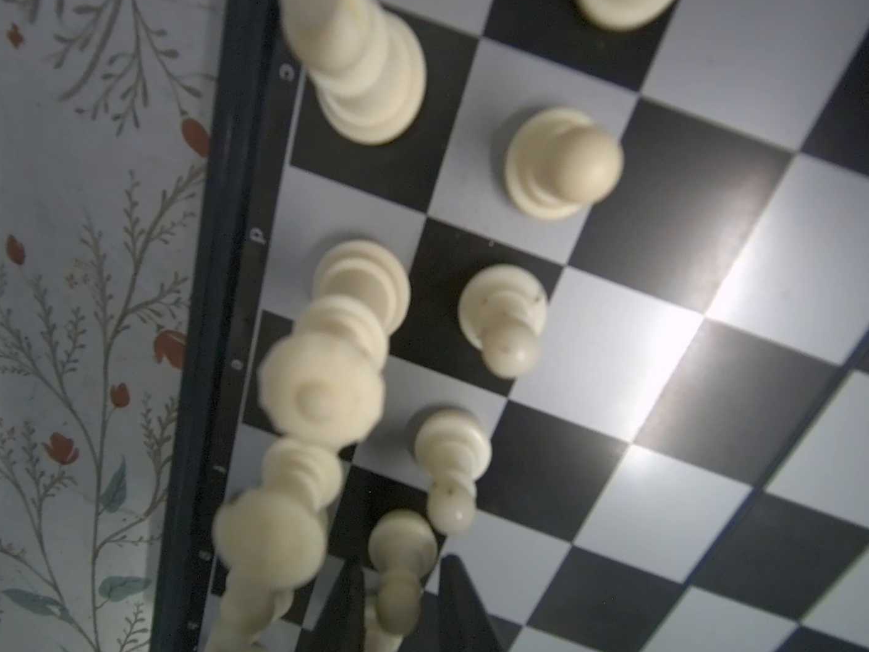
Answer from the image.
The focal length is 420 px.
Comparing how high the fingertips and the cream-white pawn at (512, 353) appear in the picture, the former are lower.
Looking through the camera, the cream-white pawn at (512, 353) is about 6cm away.
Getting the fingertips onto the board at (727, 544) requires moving 7cm right, 1cm up and 0cm forward.
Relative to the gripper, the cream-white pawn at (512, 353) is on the right.
